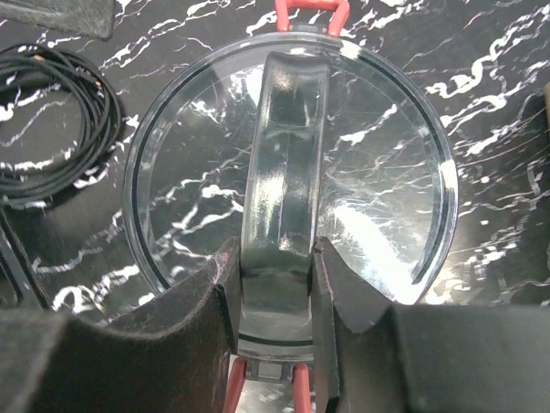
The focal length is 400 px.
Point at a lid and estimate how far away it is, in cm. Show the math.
Pixel: (377, 180)
Opposite edges: (128, 156), (455, 172)
Apparent span = √((455 - 128)² + (172 - 156)²) = 327 px
Physical span ≈ 13.7 cm
Depth = focal length × physical span / apparent span = 400 × 13.7 / 327 = 16.8 cm
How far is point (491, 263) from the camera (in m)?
0.42
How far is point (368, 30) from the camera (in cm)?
47.8
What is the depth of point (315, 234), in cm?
12.8
